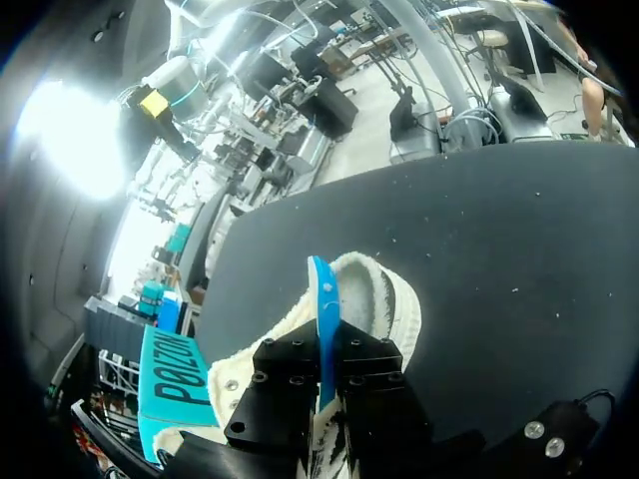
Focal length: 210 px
Roughly how much farther back than the spot at column 360, row 331 is the spot at column 302, row 181?
180.4 cm
Looking at this photo, is the spot at column 388, row 259 or the spot at column 190, row 264 farther from where the picture was taken?
The spot at column 190, row 264
How far are the spot at column 276, row 238 and the spot at column 360, row 331 from each other?
27.2 cm
Say the depth of the spot at column 239, row 332.
30.5 cm
Say which is nearer to the lens: the spot at column 276, row 238 or the spot at column 330, row 148.
The spot at column 276, row 238
Estimate the distance that separates the spot at column 330, row 148 and the spot at column 302, row 181.
46.6 cm
